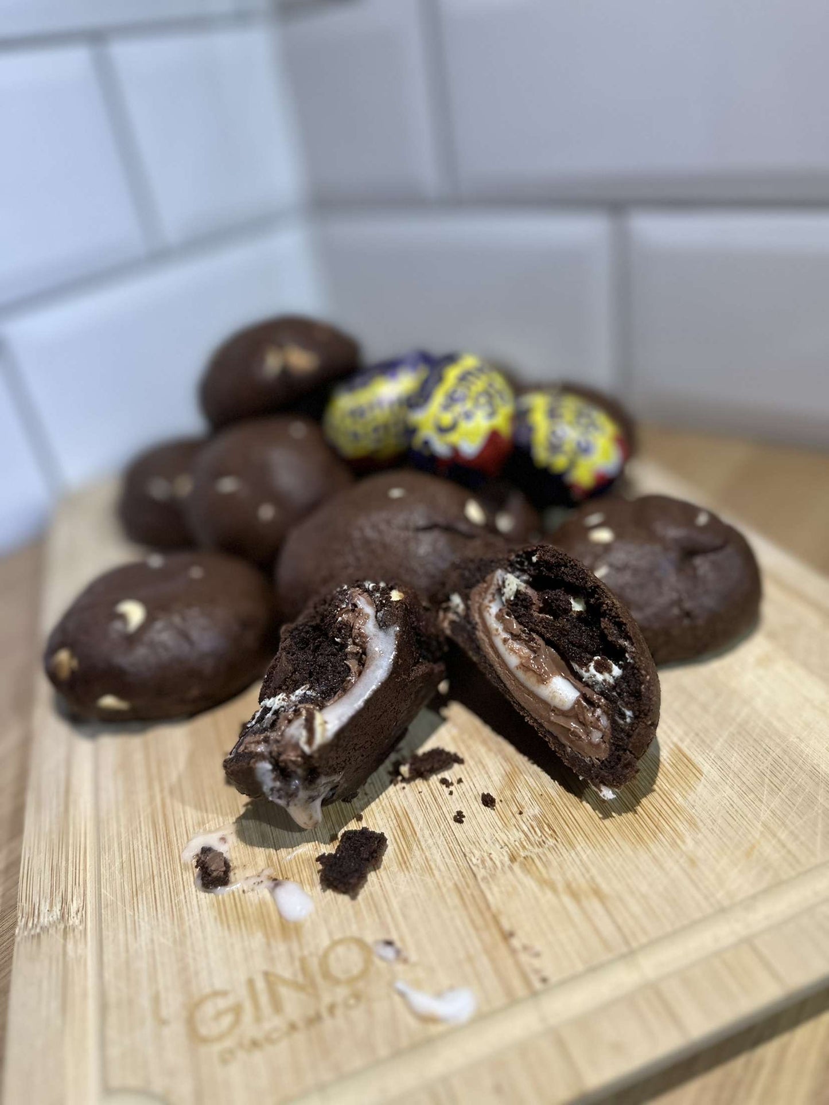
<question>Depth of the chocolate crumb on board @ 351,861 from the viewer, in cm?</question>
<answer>29.6 cm</answer>
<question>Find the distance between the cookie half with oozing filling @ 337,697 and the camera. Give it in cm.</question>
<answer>30.5 cm</answer>
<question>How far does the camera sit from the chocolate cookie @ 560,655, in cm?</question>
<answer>31.7 cm</answer>
